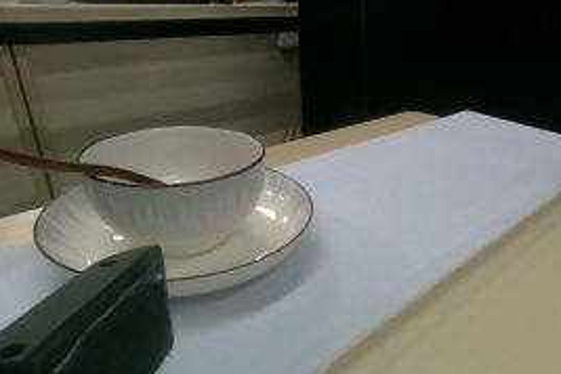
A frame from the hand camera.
<question>Which is closest to the camera between the plate located at (x=78, y=240) and the bowl located at (x=183, y=215)?</question>
<answer>The bowl</answer>
<question>How wide does the bowl located at (x=183, y=215) measure? A rough figure will do.</question>
<answer>99 millimeters</answer>
<question>Give the 3D distance separating the plate located at (x=78, y=240) and the bowl located at (x=183, y=215). A rough figure will do.</question>
<answer>97 millimeters</answer>
